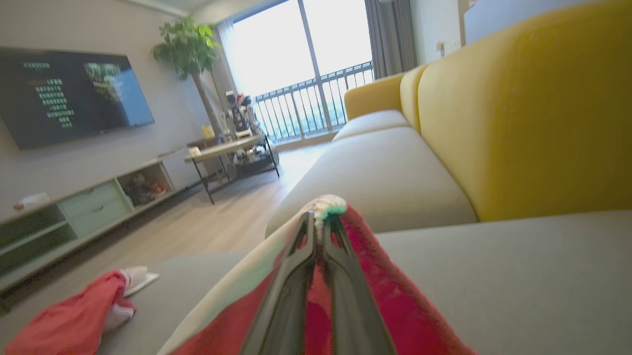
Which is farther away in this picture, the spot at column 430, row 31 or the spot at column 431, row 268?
the spot at column 430, row 31

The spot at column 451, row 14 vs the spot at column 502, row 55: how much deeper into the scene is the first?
1.00 m

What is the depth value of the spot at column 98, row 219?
1.76 m

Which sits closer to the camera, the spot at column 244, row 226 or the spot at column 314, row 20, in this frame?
the spot at column 244, row 226

